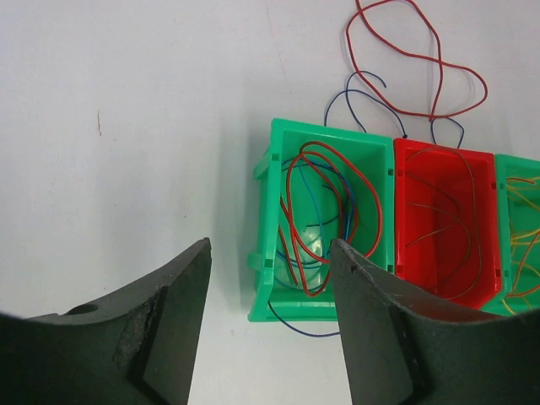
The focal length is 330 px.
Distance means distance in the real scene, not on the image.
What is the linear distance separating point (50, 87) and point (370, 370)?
36.6 centimetres

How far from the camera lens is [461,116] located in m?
0.44

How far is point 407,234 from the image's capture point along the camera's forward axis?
0.39 metres

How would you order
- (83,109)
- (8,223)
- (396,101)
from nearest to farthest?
(8,223), (83,109), (396,101)

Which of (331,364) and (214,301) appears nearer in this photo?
(214,301)

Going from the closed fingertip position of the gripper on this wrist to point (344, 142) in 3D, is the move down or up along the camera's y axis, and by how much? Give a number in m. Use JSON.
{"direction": "up", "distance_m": 0.076}

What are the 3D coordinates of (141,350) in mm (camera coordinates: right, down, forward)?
(-29, 32, 71)

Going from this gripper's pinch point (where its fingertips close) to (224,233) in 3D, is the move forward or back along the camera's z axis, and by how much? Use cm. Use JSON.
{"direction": "forward", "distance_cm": 18.9}

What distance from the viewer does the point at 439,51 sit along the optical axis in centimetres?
44.3

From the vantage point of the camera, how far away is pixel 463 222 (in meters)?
0.36

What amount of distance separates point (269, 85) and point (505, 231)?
29.4cm

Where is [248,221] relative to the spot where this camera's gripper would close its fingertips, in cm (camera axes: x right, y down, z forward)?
(-2.4, -0.1, 19.7)

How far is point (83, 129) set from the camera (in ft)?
1.04

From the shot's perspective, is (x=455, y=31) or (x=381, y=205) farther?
(x=455, y=31)

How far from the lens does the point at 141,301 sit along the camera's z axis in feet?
0.26

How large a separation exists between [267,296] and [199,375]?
11.5 cm

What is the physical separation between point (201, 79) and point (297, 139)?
5.36 inches

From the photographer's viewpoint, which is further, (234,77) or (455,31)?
(455,31)

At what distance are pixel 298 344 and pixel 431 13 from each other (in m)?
0.47

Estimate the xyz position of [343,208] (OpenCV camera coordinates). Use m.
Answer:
(0.079, 0.004, 0.370)

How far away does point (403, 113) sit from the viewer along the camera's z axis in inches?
16.37

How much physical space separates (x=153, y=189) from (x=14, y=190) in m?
0.12

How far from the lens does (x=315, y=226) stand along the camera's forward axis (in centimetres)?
36.3

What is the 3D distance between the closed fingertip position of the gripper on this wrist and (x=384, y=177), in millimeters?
196

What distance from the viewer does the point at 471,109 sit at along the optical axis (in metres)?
0.45

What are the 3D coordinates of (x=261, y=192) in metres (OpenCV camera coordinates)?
(-0.012, -0.013, 0.349)

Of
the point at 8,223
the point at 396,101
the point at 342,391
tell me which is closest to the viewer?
the point at 8,223
